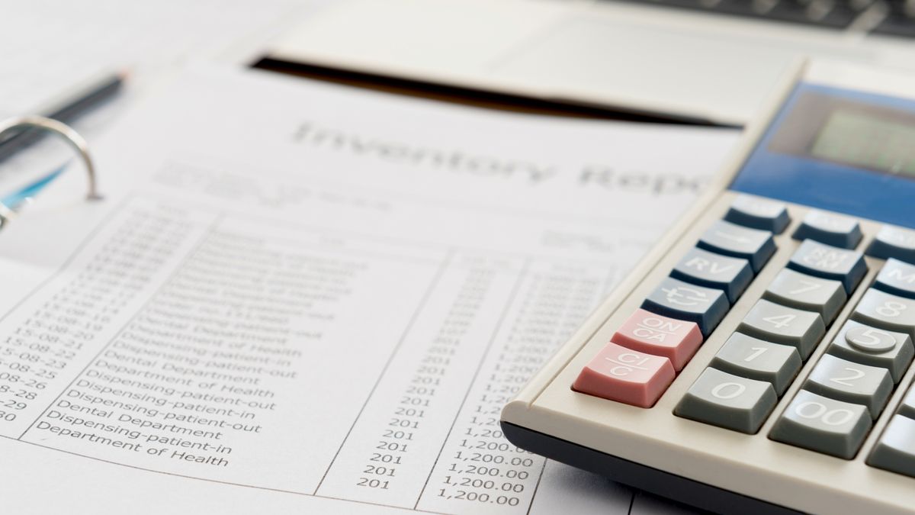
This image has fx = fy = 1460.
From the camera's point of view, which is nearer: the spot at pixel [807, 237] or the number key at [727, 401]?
The number key at [727, 401]
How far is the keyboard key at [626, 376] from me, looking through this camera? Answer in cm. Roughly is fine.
24 centimeters
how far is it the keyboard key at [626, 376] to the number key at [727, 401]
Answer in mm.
17 millimeters
